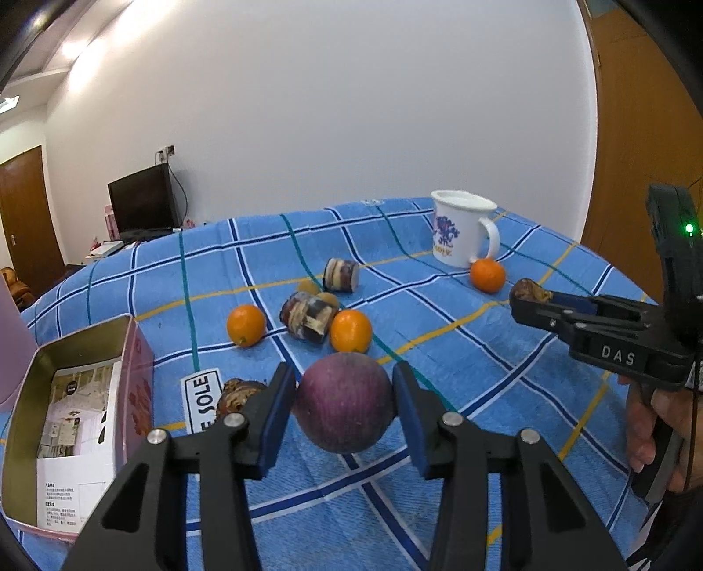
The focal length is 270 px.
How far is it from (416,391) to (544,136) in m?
1.430

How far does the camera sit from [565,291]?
0.913ft

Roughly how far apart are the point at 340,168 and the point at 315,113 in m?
0.315

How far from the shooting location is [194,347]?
0.222 metres

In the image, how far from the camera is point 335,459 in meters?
0.141

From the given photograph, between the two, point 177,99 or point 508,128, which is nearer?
point 508,128

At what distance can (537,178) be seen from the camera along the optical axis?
0.950 m

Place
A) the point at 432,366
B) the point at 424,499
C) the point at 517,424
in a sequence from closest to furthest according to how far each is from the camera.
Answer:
the point at 424,499
the point at 517,424
the point at 432,366

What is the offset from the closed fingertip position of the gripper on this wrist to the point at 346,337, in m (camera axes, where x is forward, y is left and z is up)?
(0.074, -0.002, 0.007)

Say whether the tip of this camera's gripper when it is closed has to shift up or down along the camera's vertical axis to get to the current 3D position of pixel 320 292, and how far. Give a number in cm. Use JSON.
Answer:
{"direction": "up", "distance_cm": 4.3}

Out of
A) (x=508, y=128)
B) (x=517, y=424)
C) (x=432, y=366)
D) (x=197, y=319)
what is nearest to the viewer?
(x=517, y=424)

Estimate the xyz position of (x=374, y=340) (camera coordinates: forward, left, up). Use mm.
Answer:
(233, -26, -35)

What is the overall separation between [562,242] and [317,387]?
1.487 feet

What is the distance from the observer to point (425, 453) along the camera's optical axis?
2.54 inches

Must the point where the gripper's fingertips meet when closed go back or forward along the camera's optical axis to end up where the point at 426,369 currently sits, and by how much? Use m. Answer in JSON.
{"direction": "forward", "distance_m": 0.068}

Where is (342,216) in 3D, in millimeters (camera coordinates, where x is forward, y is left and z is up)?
(387, 4, 125)

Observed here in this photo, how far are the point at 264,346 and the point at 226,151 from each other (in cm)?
145.3

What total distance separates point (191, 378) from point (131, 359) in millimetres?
55

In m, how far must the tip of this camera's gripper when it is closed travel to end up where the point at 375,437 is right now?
0.039

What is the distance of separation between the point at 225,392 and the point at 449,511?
15.4 cm

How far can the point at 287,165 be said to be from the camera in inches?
48.17

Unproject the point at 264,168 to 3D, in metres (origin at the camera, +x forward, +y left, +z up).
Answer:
(1.250, 0.422, 0.699)

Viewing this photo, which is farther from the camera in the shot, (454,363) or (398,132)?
(398,132)

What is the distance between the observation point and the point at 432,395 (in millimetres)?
89

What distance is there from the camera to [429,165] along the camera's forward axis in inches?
42.60

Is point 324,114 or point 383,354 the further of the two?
point 324,114

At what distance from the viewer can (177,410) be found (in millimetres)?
163
